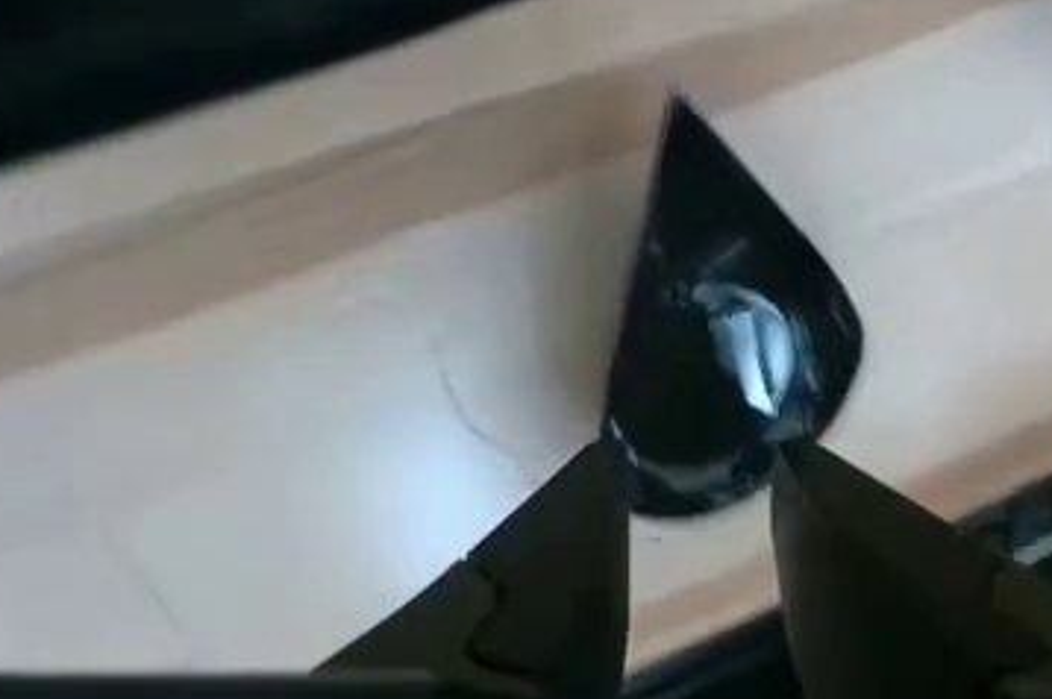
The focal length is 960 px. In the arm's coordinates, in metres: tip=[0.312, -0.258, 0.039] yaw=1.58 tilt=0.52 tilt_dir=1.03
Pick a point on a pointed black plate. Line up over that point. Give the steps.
Pointed black plate: pixel (741, 327)
Spot straight below the gripper: (550, 288)
Offset right in the picture ≈ 0.022 m
Offset up in the picture ≈ -0.002 m
Picture right, in the arm's axes = (cos(yaw), sin(yaw)) = (cos(1.58), sin(1.58)) = (-0.009, 1.000)
Picture up, in the arm's axes = (-sin(yaw), cos(yaw)) = (-1.000, -0.009)
Move = offset right × picture right + offset up × picture up = 0.022 × (-0.009, 1.000) + (-0.002) × (-1.000, -0.009) = (0.002, 0.022) m
Target = tip + move = (0.312, -0.258) + (0.002, 0.022) = (0.314, -0.236) m
Length of the move = √(0.002² + 0.022²) = 0.022 m
Lined up before moving (within 0.02 m)? 0.022 ≥ 0.02, so no
